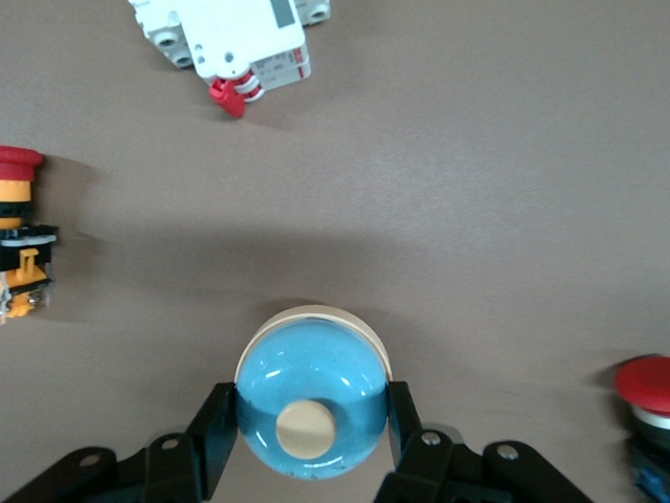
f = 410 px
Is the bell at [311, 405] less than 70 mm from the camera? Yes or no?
no
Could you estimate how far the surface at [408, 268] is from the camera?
196 mm
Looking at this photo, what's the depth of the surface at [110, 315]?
198 mm
